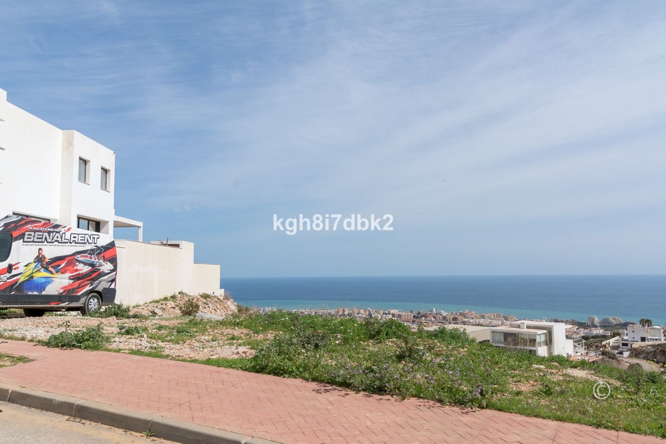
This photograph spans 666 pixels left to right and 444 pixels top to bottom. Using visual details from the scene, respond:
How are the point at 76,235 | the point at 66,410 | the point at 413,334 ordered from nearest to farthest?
the point at 66,410 → the point at 413,334 → the point at 76,235

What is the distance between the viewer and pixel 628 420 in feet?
17.1

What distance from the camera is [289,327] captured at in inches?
495

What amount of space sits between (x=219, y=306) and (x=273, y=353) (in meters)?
23.7

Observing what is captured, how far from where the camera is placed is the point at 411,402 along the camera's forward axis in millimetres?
5848

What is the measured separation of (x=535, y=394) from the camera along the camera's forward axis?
6.35 meters

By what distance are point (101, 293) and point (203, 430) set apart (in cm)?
1381

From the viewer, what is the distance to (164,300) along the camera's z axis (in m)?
24.7

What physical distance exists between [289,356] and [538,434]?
3940 millimetres

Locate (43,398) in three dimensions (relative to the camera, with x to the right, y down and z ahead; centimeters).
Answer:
(-364, 222, 576)

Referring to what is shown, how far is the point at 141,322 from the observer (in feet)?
46.2

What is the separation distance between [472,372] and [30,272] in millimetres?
13750

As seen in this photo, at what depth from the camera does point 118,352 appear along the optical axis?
28.6 feet

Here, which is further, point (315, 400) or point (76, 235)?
point (76, 235)

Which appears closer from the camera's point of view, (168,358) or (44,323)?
(168,358)

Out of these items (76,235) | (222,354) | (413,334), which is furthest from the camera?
(76,235)

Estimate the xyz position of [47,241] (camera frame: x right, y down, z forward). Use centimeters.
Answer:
(-914, 63, 1465)

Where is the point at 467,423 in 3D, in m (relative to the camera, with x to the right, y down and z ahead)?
(1.50, 2.25, 5.13)

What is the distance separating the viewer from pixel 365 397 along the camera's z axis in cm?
604

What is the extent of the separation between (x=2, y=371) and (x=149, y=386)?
8.32 feet

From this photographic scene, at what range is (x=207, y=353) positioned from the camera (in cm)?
911

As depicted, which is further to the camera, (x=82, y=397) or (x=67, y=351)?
(x=67, y=351)

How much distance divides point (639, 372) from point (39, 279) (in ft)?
52.4
